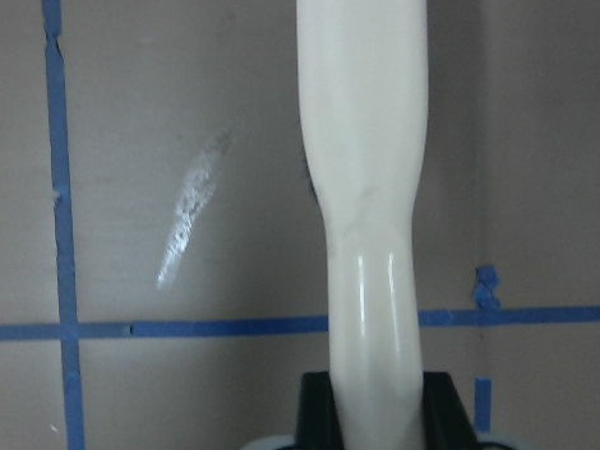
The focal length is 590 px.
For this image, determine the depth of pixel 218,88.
I'd say 33.1 centimetres.
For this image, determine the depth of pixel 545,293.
I'd say 34.1 centimetres.
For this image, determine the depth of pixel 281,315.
I'd say 34.7 centimetres.
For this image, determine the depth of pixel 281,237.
I'd say 34.1 centimetres.
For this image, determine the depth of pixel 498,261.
I'd say 33.9 centimetres.
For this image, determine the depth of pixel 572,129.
I'd say 32.9 centimetres.
